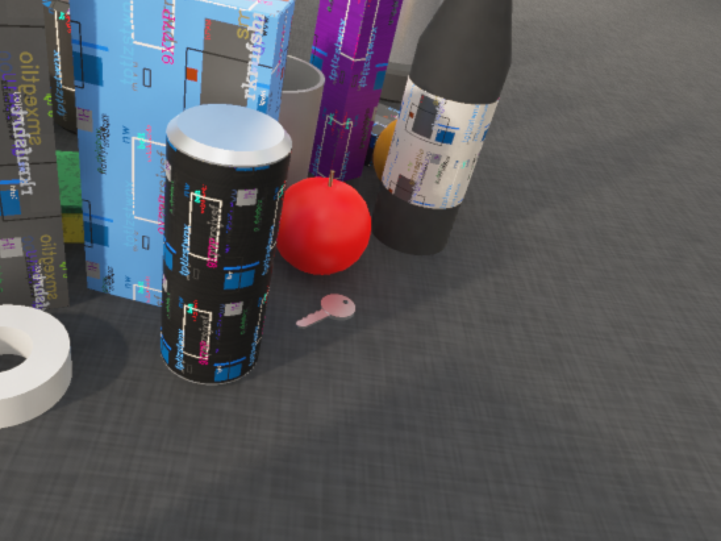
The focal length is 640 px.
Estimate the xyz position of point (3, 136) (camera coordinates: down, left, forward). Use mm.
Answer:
(-61, 161, 279)

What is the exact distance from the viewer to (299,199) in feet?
1.286

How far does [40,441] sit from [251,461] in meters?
0.096

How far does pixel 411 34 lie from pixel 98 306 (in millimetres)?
473

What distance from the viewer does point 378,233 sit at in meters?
0.474

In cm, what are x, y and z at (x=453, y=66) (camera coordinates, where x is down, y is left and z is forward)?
(-12.1, -5.5, 39.2)

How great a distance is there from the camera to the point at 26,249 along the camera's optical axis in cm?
31.7

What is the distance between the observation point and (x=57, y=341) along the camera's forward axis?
30.2cm

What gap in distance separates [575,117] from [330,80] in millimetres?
405

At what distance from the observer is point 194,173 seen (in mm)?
254

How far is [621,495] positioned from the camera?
32.9cm

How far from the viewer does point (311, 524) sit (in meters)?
0.276

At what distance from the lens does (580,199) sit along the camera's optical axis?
1.979ft

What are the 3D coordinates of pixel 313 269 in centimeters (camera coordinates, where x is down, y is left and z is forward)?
(-0.1, 3.0, 40.3)

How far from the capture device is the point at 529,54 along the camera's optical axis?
3.186 ft
